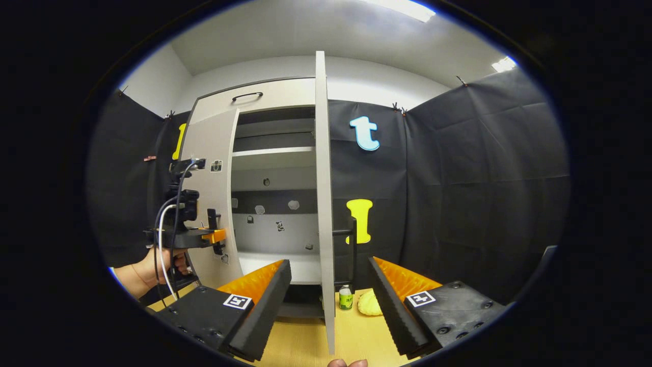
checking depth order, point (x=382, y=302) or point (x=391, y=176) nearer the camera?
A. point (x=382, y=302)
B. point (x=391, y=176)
A

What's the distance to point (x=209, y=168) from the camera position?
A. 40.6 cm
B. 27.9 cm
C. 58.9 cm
B

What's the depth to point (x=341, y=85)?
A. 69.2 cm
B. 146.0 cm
A

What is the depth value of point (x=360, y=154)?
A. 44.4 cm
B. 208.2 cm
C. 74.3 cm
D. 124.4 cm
C

